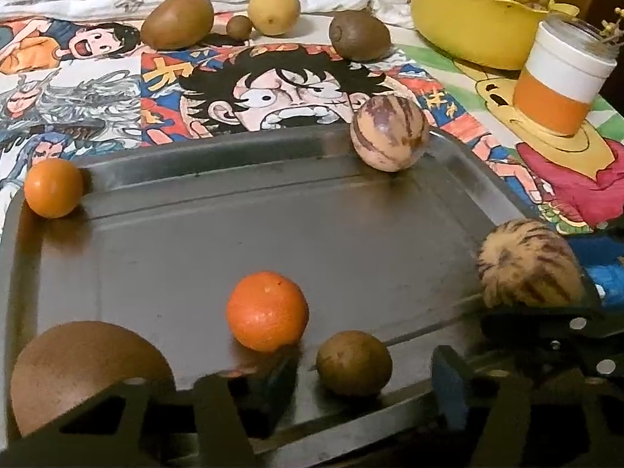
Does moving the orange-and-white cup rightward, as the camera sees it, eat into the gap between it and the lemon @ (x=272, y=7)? no
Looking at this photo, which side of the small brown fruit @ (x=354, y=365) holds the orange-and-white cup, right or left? right
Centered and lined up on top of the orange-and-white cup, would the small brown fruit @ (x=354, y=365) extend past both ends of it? no
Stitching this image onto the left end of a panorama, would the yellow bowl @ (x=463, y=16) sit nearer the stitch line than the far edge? yes
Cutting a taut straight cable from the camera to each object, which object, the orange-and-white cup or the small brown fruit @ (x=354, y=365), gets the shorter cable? the small brown fruit
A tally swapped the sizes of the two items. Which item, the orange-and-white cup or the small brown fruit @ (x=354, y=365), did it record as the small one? the orange-and-white cup
